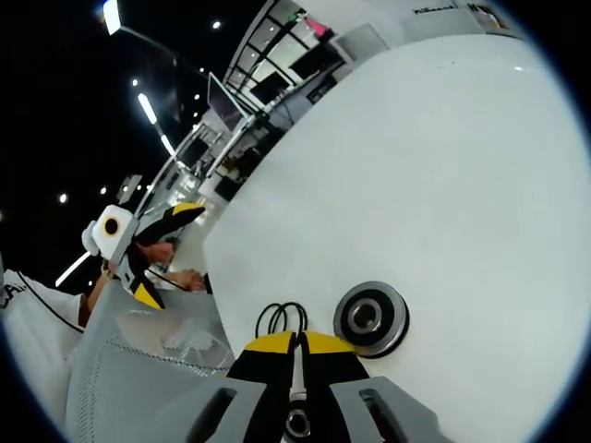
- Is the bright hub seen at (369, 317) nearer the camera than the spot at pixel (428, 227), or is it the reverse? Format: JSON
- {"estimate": "bright hub seen at (369, 317)"}
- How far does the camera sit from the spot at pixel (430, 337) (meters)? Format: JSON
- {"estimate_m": 0.075}
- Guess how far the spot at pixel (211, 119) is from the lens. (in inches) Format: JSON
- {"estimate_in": 167.0}
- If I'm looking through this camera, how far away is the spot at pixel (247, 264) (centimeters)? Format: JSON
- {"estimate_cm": 25.0}
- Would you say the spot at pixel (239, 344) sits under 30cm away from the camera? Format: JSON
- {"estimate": true}
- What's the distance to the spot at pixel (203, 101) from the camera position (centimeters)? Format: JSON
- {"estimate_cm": 365.8}
